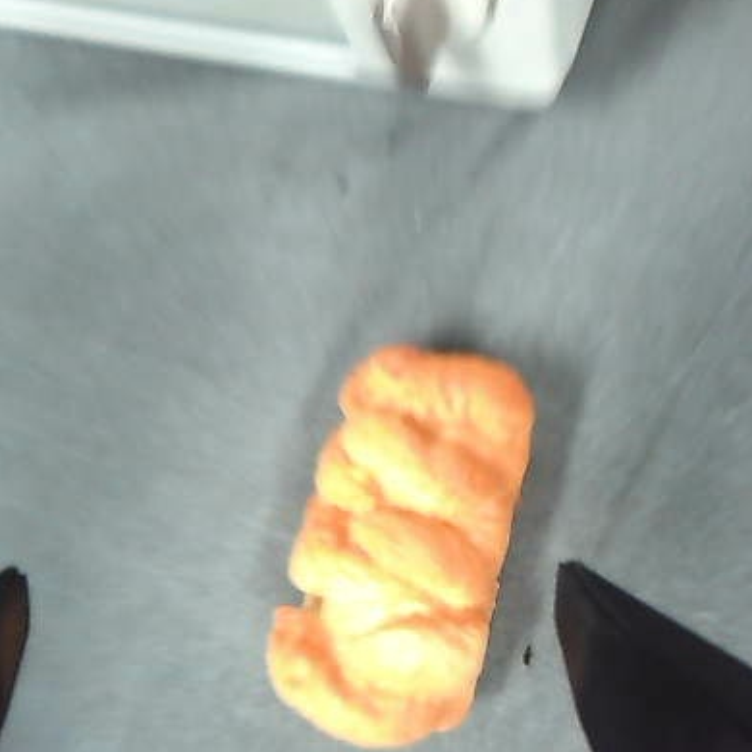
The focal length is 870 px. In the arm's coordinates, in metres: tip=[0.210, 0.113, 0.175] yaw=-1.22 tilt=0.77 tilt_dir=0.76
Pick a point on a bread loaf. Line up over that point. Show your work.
Bread loaf: pixel (405, 538)
Spot straight below the gripper: (447, 629)
Error right in the picture ≈ -0.009 m
Error up in the picture ≈ 0.022 m
Picture right, in the arm's axes = (cos(yaw), sin(yaw)) = (cos(-1.22), sin(-1.22)) = (0.344, -0.939)
Picture up, in the arm's axes = (-sin(yaw), cos(yaw)) = (0.939, 0.344)
Move = error right × picture right + error up × picture up = -0.009 × (0.344, -0.939) + 0.022 × (0.939, 0.344) = (0.018, 0.016) m
New position = tip + move = (0.210, 0.113) + (0.018, 0.016) = (0.228, 0.129) m
Length of the move = √(0.018² + 0.016²) = 0.024 m
Lined up before moving (within 0.02 m)? 0.024 ≥ 0.02, so no
